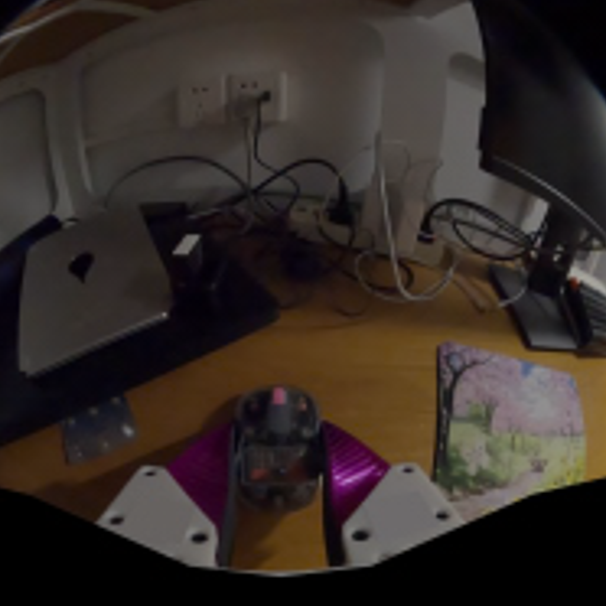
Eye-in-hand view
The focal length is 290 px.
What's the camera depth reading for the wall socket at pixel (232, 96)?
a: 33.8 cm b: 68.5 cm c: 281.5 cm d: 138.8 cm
a
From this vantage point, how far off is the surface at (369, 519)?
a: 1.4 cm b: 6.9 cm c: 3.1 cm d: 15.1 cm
b
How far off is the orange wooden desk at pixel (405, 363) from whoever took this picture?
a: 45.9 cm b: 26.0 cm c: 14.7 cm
b
